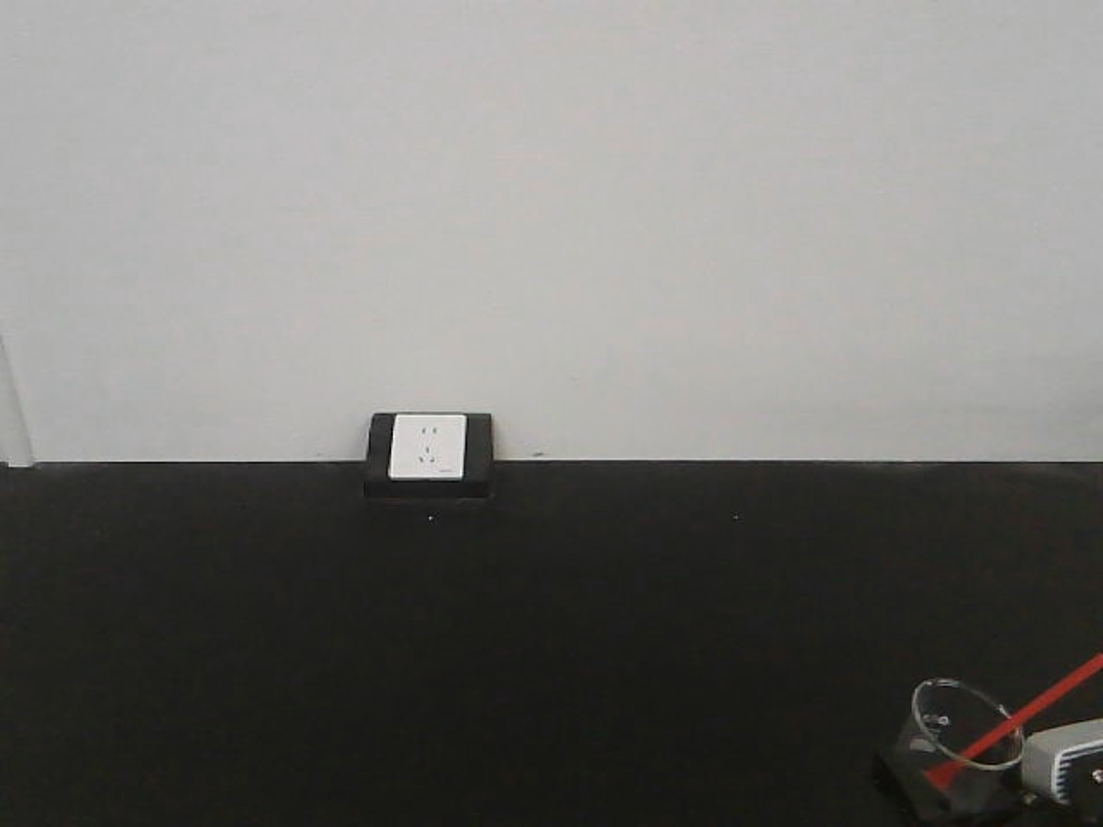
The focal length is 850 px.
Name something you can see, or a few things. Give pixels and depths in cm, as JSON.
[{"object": "black socket housing box", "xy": [478, 483], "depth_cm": 99.0}]
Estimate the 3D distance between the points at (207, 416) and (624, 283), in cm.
53.9
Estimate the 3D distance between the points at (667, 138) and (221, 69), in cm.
47.5
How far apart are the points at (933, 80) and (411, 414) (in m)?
0.69
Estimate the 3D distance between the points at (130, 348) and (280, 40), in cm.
40.5
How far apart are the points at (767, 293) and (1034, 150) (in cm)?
31.7
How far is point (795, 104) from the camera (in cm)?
90.7
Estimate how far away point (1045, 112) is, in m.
0.90
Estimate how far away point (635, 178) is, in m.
0.93
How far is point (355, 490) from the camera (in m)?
1.01
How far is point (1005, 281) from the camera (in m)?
0.99
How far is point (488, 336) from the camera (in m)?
1.01
